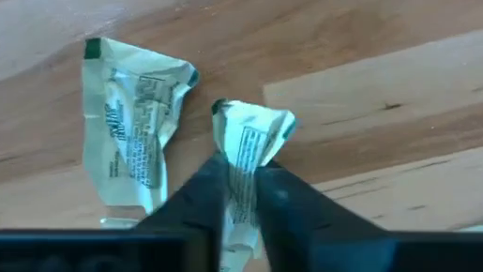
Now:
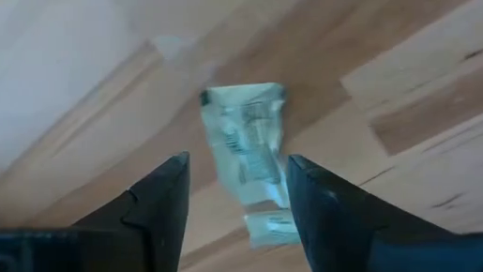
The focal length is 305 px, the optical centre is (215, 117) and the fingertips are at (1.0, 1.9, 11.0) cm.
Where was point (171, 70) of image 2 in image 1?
out of view
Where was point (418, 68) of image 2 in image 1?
[341, 103]
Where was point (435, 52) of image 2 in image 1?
[362, 90]
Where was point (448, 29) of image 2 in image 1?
[382, 69]
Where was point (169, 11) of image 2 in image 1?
out of view
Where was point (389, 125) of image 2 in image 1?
[295, 155]
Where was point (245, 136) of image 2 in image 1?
[133, 117]
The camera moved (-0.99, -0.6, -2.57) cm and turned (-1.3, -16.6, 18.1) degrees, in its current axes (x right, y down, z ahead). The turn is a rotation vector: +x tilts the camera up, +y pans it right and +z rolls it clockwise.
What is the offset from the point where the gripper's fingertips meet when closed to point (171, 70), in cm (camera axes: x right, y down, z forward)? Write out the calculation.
In image 1: out of view, so can't triangulate
Depth by eye ≈ 11.9 cm
Right of the camera = (x − centre x) × depth / focal length = (171 − 215) × 11.9 / 305 = -1.7 cm
Down from the camera = (y − centre y) × depth / focal length = (70 − 117) × 11.9 / 305 = -1.8 cm
From the fingertips = (right, down, depth) − fingertips = (-1.7, -1.8, 11.9) − (1.0, 1.9, 11.0) = (-2.7, -3.7, 0.9) cm
Between the fingers? no
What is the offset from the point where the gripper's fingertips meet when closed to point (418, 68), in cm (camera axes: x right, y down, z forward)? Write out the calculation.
In image 1: (341, 103)
Lens distortion: small
Corrected for the turn = (341, 103) rotated by (1.3, 16.6, -18.1) degrees = (446, 32)
Parallax in y = 32 − 68 = -36 px
Pixels from centre = 32 − 117 = -85 px
Depth = (focal length × move down − pixels from centre × move ahead) / parallax = (305 × (-0.6) − (-85) × (-2.57)) / (-36) = (-183 − 218.45) / (-36) = -401.45 / (-36) = 11.2 cm
Right of the camera = (x − centre x) × depth / focal length = (418 − 215) × 11.2 / 305 = 7.5 cm
Down from the camera = (y − centre y) × depth / focal length = (68 − 117) × 11.2 / 305 = -1.8 cm
From the fingertips = (right, down, depth) − fingertips = (7.5, -1.8, 11.2) − (1.0, 1.9, 11.0) = (6.5, -3.7, 0.2) cm
Between the fingers? no
